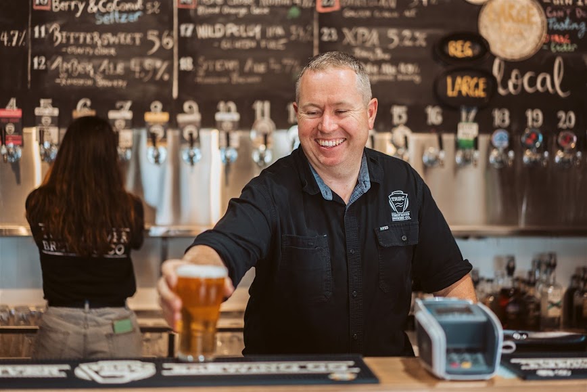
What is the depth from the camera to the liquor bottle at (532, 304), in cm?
346.7
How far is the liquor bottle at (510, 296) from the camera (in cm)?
349.2
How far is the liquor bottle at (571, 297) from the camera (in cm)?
372.5
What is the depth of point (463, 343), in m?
1.465
